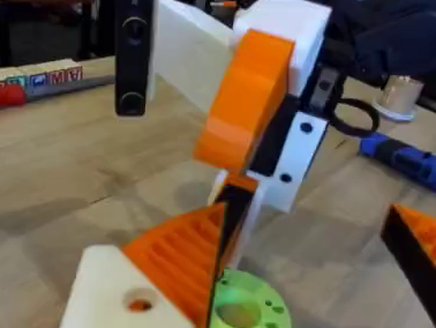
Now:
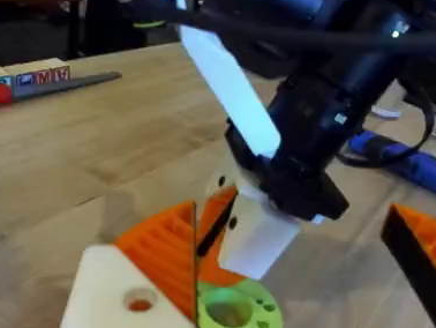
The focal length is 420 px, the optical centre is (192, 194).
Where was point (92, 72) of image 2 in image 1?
[103, 73]
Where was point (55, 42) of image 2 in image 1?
[68, 43]
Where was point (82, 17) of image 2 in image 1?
[94, 19]
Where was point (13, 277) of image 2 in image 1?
[25, 275]
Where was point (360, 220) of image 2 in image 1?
[371, 222]
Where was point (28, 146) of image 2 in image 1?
[40, 145]
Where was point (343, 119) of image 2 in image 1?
moved
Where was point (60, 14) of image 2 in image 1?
[73, 15]
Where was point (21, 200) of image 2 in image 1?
[33, 199]
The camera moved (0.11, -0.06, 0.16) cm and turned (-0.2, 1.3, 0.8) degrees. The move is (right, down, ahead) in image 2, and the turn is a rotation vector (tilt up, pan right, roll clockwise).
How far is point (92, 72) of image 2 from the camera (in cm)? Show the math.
Same point in image 1: (103, 73)
Lens distortion: small
Without the rotation = (103, 73) rotated by (0.2, -1.3, -0.8) degrees = (91, 72)
Shift in x = 91 - 92 = -1 px, too small to triangulate
Estimated depth ≈ 70.3 cm
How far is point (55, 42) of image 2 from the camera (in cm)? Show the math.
Same point in image 1: (68, 43)
Lens distortion: small
Without the rotation = (68, 43) rotated by (0.2, -1.3, -0.8) degrees = (55, 42)
Shift in x = 55 - 55 = 0 px, too small to triangulate
Estimated depth ≈ 310.3 cm
